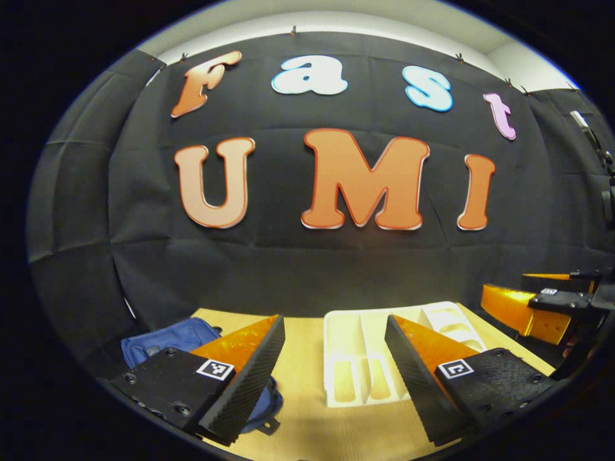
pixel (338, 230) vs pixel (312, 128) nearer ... pixel (312, 128)
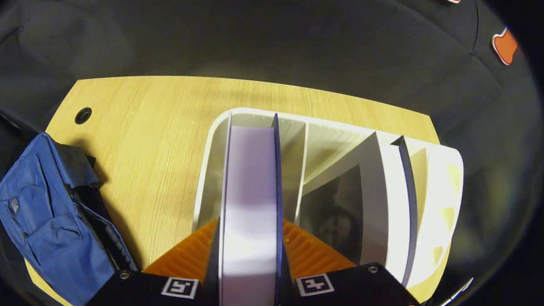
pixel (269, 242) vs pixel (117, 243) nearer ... pixel (269, 242)
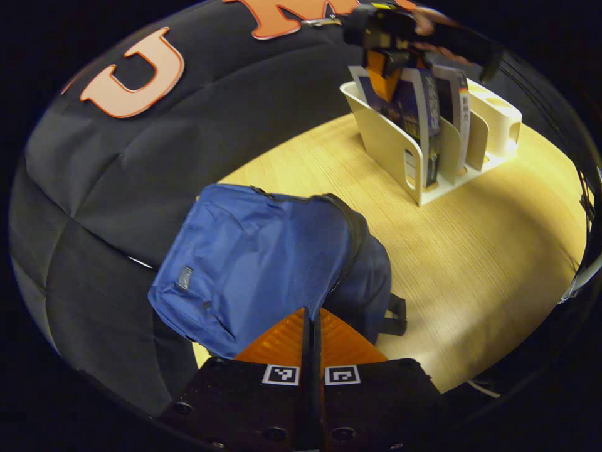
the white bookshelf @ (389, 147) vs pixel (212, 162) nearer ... white bookshelf @ (389, 147)
